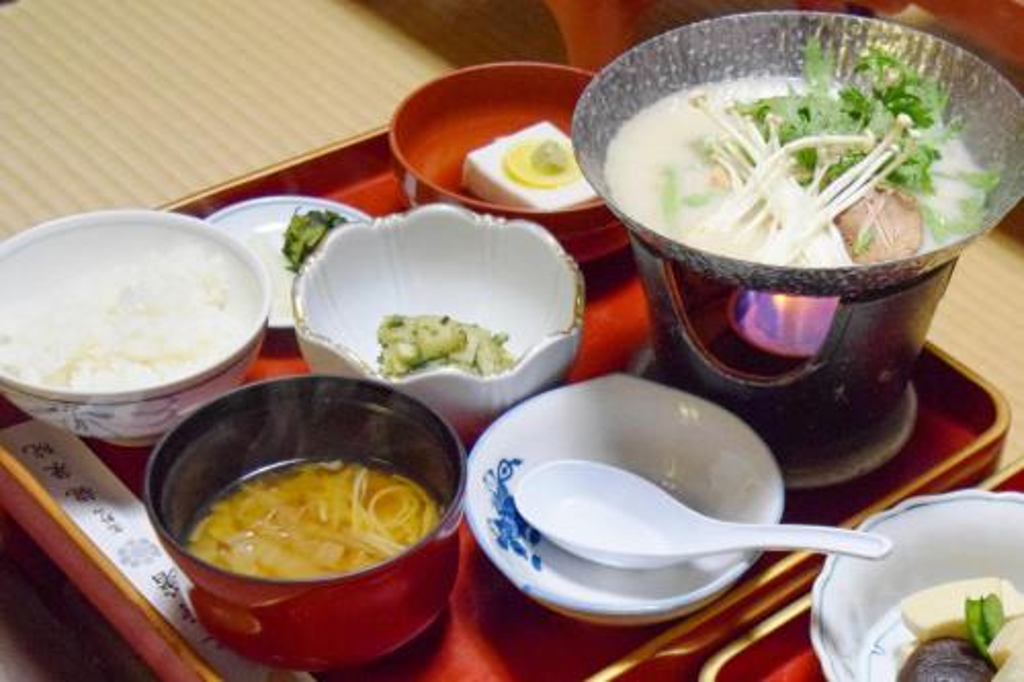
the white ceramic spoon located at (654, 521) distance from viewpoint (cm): 73
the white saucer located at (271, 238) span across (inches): 3
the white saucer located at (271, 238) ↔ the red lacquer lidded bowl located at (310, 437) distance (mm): 178
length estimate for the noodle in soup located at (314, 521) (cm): 9
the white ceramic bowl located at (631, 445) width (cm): 12
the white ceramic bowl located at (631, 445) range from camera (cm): 77
